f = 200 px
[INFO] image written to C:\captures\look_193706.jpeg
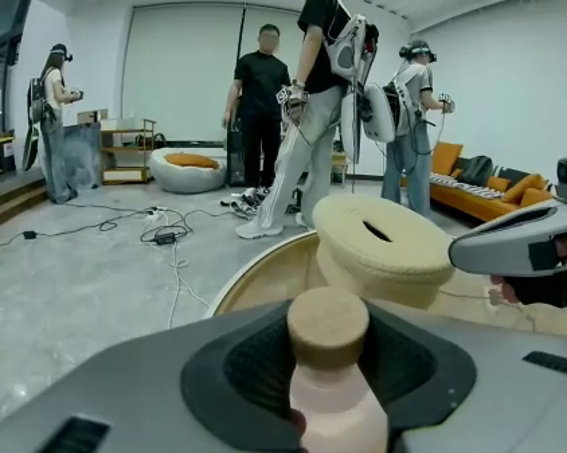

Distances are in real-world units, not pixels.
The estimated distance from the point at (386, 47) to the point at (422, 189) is 2.86m.
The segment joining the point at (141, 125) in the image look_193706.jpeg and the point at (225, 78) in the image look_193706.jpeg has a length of 1.37m.
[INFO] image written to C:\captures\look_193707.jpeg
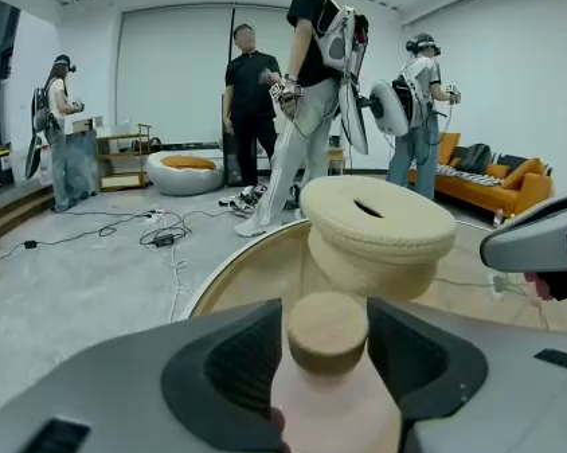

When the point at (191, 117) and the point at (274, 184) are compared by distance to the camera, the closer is the point at (274, 184).
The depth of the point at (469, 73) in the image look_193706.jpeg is 1.51m.
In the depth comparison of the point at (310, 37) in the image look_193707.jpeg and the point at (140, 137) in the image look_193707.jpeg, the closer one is the point at (310, 37) in the image look_193707.jpeg.
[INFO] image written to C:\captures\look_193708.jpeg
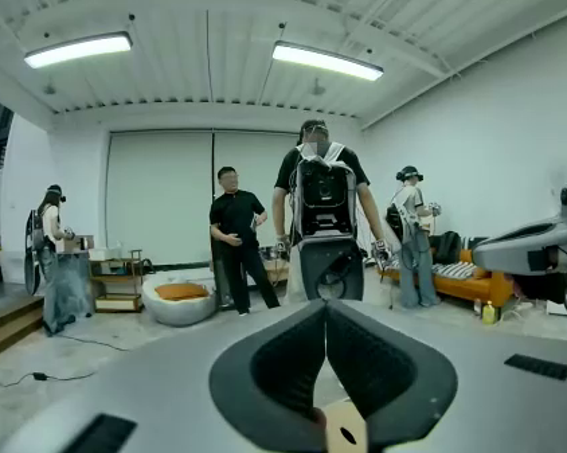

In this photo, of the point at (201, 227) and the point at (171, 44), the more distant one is the point at (201, 227).
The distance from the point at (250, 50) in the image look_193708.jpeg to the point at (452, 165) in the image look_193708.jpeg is 2.91m.
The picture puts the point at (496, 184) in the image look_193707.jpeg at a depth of 1.14m.
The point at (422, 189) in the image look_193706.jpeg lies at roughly 1.42m from the camera.
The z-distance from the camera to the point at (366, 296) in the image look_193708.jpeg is 2.50m.
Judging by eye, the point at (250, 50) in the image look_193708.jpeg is 1.84m from the camera.
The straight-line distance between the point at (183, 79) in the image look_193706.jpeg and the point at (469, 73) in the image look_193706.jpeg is 4.05m.
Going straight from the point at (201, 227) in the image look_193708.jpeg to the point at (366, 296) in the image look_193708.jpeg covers 2.66m.
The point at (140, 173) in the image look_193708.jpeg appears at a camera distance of 2.95m.
